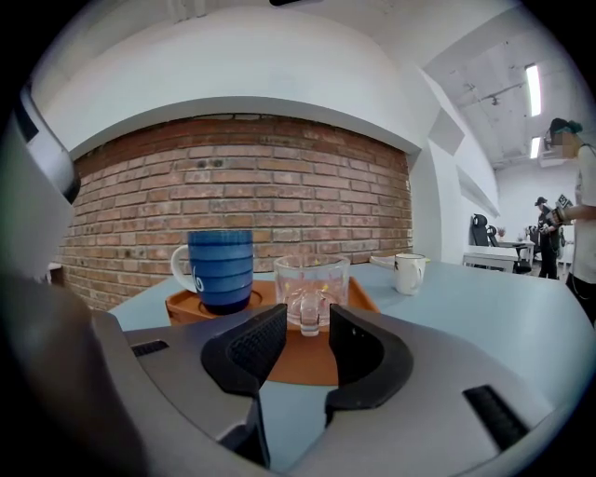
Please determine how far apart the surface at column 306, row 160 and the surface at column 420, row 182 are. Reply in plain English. Around 691 mm, point to point.
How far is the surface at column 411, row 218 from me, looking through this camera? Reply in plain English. The surface at column 411, row 218 sits about 751 mm away.
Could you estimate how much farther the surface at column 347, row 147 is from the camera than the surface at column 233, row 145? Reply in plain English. 138 mm, approximately.
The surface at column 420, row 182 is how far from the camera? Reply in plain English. I'd say 671 mm.
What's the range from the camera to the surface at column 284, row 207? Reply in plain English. Looks like 546 mm.
